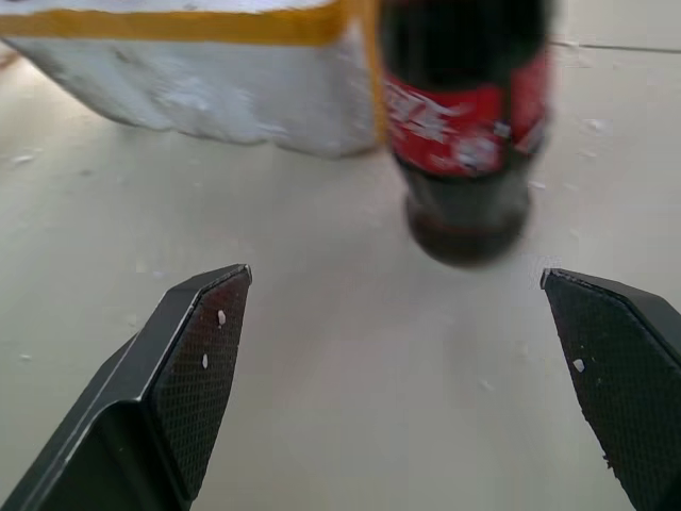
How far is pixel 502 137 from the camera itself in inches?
4.94

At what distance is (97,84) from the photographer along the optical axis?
26.5 cm

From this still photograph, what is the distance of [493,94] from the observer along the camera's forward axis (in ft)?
0.37

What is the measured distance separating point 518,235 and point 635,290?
128 mm

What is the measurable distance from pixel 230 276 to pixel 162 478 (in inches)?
1.60

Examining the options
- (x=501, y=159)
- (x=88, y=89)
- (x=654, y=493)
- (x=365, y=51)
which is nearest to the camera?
(x=654, y=493)

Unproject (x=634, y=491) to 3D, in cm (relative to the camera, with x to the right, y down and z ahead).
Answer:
(4.9, 3.8, 6.8)

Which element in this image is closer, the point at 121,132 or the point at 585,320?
the point at 585,320

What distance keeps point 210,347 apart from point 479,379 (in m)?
0.12

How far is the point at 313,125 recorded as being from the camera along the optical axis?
22.7 cm

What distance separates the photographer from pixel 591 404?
0.08 m

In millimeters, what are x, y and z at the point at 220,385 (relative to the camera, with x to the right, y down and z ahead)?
(-22, 25, 81)

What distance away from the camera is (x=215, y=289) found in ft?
0.26

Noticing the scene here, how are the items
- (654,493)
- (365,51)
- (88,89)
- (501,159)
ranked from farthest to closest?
(88,89) > (365,51) > (501,159) > (654,493)

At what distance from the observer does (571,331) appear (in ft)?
0.29

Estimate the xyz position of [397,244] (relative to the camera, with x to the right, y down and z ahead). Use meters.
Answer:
(0.032, -0.005, 0.217)

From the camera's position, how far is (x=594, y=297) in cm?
8.1

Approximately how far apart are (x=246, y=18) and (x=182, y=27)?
37 millimetres

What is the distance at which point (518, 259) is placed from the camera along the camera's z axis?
0.639ft

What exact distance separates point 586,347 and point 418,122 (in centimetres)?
7.7

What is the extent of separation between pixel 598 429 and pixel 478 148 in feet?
0.27

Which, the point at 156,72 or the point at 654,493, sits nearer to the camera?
the point at 654,493

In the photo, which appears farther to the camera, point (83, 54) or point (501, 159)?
point (83, 54)
